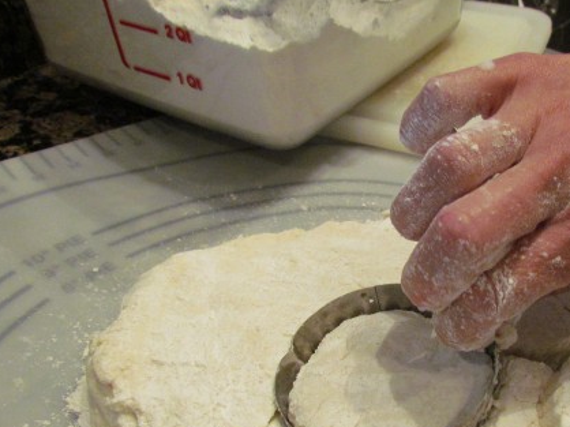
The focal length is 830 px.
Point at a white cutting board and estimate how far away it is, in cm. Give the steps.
Location: (446, 57)
Edges: (332, 137), (536, 11)
Span in the image = sqrt((536 - 332)^2 + (137 - 11)^2) = 240 px
True span ≈ 12.3 cm
Distance from the camera = focal length * true span / span in the image = 830 * 12.3 / 240 = 42.5 cm
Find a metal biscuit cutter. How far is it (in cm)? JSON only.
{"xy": [310, 347], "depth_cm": 27.1}
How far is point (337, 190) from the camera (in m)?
0.37
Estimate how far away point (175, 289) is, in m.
0.29
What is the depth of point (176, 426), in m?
0.25
